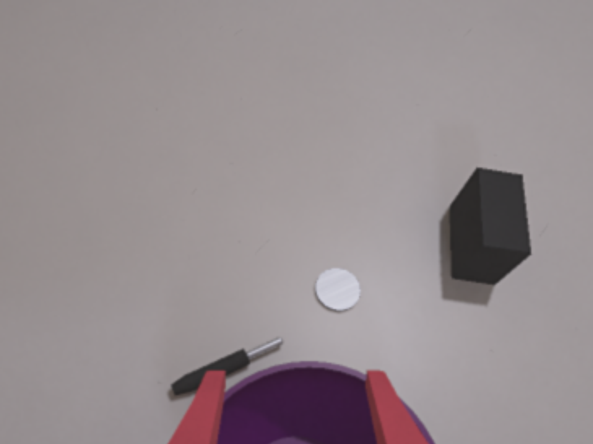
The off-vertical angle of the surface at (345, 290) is 90 deg.
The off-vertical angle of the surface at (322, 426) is 32 deg.
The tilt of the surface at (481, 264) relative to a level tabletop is 90 deg.
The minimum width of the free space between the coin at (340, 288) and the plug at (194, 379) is 1.1 in.
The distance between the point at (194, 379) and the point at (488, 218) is 6.0 in.
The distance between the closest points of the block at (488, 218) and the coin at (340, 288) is 1.9 in.
